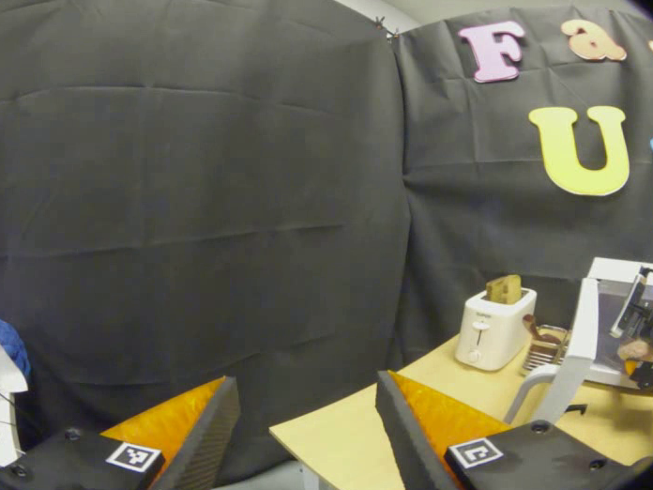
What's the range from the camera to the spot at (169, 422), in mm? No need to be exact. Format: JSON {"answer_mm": 83}
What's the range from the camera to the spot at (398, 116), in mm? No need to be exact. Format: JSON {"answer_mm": 1068}
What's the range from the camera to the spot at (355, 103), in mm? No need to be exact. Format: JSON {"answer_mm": 947}
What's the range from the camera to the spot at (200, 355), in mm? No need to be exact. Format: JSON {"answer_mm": 669}
